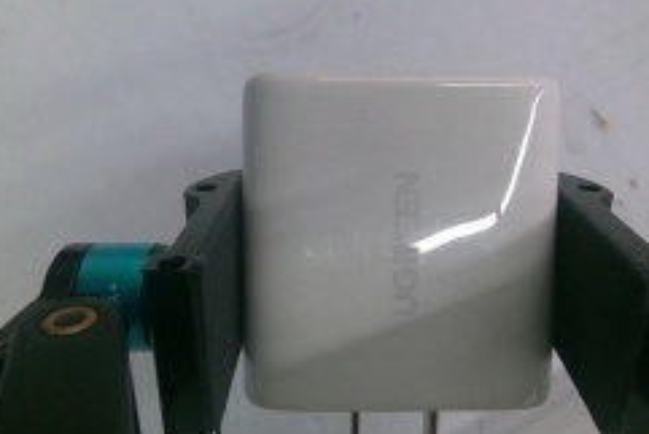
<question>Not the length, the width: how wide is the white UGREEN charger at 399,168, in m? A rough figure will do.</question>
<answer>Best guess: 0.05 m.</answer>
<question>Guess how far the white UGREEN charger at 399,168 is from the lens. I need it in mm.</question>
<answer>It's 92 mm away.</answer>
